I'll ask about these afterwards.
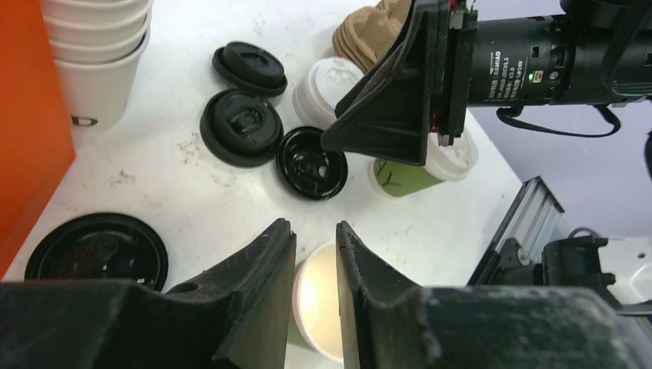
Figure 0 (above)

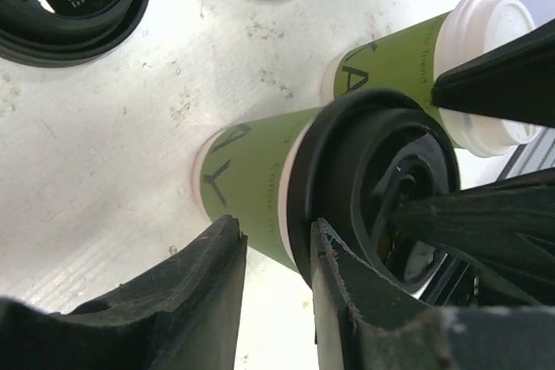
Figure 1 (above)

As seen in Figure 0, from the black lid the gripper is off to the right.
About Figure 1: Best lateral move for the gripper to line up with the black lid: left.
